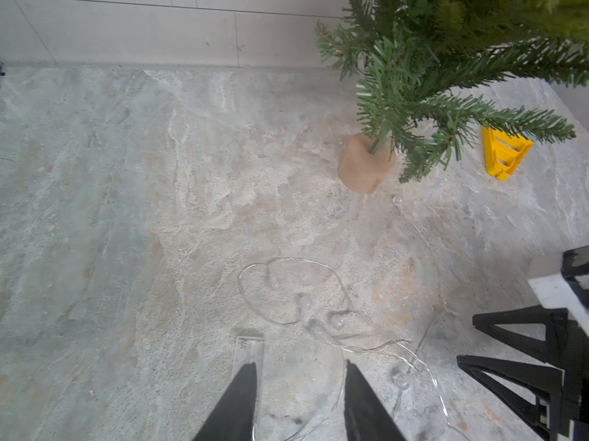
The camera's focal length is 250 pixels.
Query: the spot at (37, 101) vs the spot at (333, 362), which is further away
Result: the spot at (37, 101)
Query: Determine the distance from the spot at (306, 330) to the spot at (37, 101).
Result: 492 mm
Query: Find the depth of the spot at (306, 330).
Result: 284 mm
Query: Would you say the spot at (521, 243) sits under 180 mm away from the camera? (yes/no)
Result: no
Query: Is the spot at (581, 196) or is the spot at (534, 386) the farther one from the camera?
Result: the spot at (581, 196)
